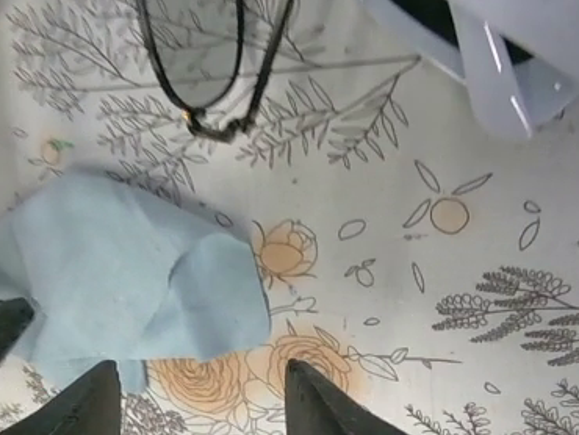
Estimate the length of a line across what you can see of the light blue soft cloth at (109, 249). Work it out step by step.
True span ≈ 6.9 cm
Endpoints: (79, 172), (151, 357)
Apparent span = sqrt((151 - 79)^2 + (357 - 172)^2) = 199 px
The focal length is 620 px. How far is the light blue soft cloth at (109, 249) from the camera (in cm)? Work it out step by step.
Distance from the camera = focal length * true span / apparent span = 620 * 6.9 / 199 = 21.5 cm
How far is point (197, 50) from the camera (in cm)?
17.1
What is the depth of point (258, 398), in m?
0.205
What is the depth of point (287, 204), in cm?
17.5
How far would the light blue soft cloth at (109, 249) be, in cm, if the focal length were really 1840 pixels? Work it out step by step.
Distance from the camera = focal length * true span / apparent span = 1840 * 6.9 / 199 = 63.8 cm
